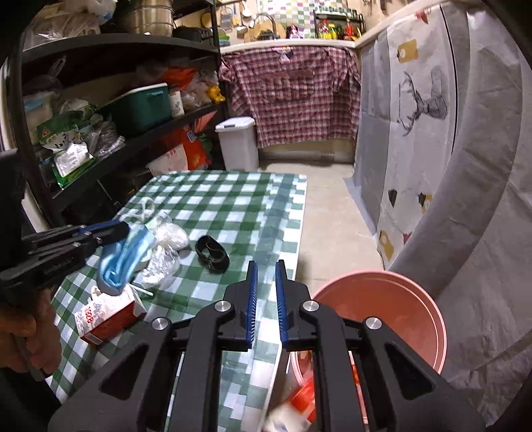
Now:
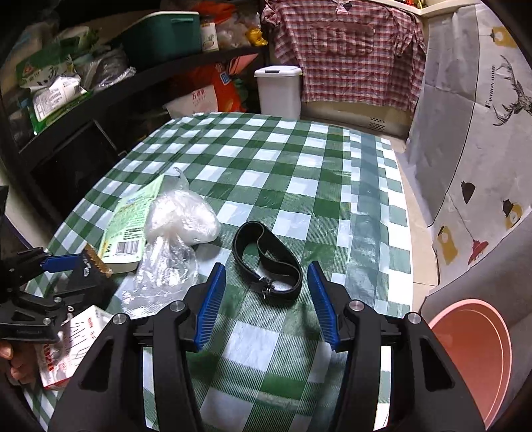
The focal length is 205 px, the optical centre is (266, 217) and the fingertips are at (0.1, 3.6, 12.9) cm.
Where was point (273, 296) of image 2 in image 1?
[214, 266]
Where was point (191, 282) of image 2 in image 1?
[177, 267]
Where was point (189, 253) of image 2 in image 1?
[175, 254]
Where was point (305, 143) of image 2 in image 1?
[242, 189]
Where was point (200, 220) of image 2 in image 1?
[180, 236]
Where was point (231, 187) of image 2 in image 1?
[196, 221]
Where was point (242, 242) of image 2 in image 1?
[200, 246]
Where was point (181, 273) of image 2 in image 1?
[172, 263]
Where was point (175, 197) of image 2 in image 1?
[166, 226]
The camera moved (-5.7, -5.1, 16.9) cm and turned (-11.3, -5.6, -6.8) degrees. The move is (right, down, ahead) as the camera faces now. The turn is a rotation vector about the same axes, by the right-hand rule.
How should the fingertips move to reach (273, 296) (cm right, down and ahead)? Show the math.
In image 1: (214, 266)
Lens distortion: small
Corrected for the turn = (214, 266) rotated by (11.3, 5.6, 6.8) degrees = (233, 219)
Shift in y = 219 - 296 = -77 px
Pixels from centre = 219 - 217 = 2 px
Depth = (focal length * move down - pixels from centre * move ahead) / shift = (205 * (-5.1) - 2 * 16.9) / (-77) = (-1045.5 - 33.8) / (-77) = -1079.3 / (-77) = 14.0 cm
Right of the camera: about 0.6 cm
Down from the camera: about 5.7 cm
From the fingertips = (right, down, depth) - fingertips = (0.6, 5.7, 14.0) - (0.1, 3.6, 12.9) = (0.5, 2.1, 1.1) cm
Would the fingertips close on that exact spot? no
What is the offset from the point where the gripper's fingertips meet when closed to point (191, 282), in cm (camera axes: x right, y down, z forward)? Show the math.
In image 1: (177, 267)
Lens distortion: small
Corrected for the turn = (177, 267) rotated by (11.3, 5.6, 6.8) degrees = (199, 216)
Shift in y = 216 - 282 = -66 px
Pixels from centre = 216 - 217 = -1 px
Depth = (focal length * move down - pixels from centre * move ahead) / shift = (205 * (-5.1) - (-1) * 16.9) / (-66) = (-1045.5 - (-16.9)) / (-66) = -1028.6 / (-66) = 15.6 cm
Right of the camera: about -6.2 cm
Down from the camera: about 5.4 cm
From the fingertips = (right, down, depth) - fingertips = (-6.2, 5.4, 15.6) - (0.1, 3.6, 12.9) = (-6.3, 1.8, 2.7) cm
Would the fingertips close on that exact spot? no
